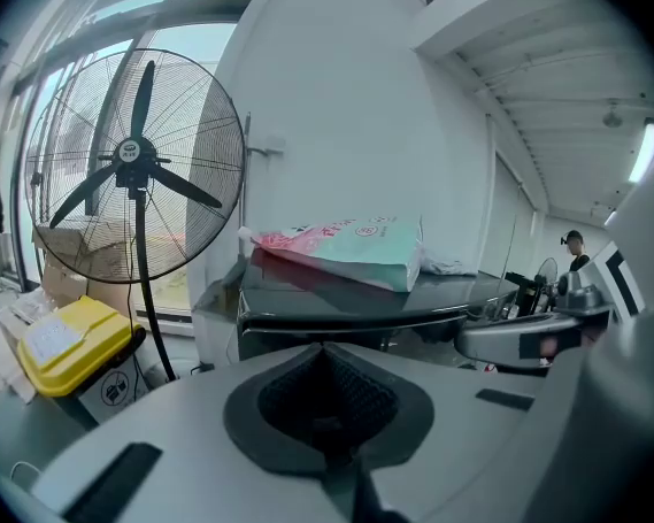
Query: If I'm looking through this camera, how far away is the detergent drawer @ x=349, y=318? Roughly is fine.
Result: about 0.12 metres
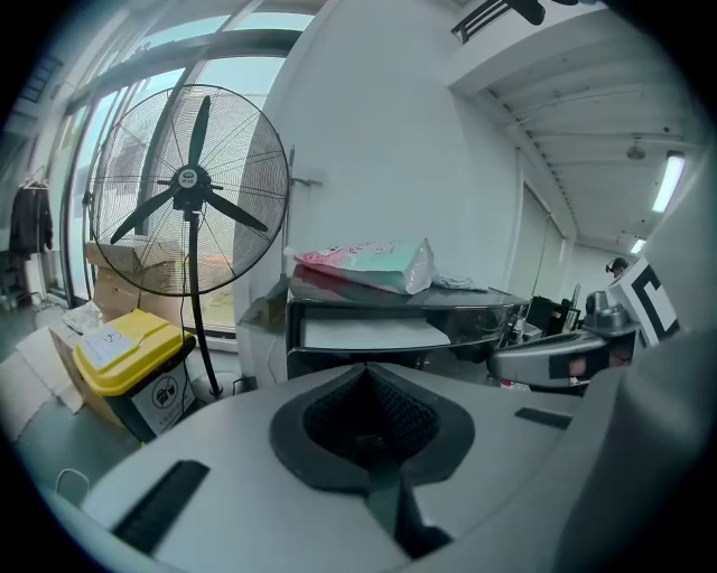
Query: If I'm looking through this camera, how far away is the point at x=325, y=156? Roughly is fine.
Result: about 0.73 metres
